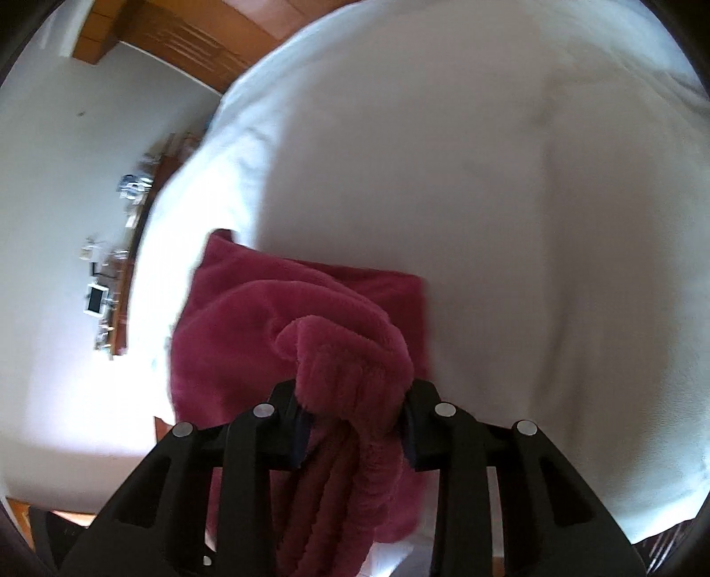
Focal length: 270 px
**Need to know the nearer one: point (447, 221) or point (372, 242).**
Point (447, 221).

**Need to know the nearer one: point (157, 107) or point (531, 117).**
Point (531, 117).

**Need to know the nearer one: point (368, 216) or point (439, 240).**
Point (439, 240).

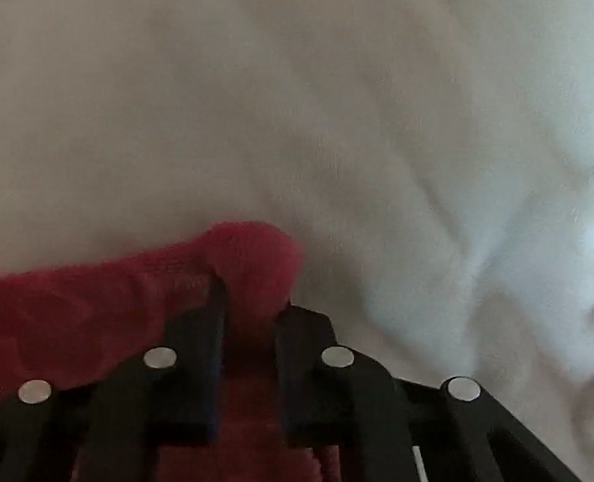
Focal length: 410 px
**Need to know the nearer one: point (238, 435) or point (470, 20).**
Point (238, 435).

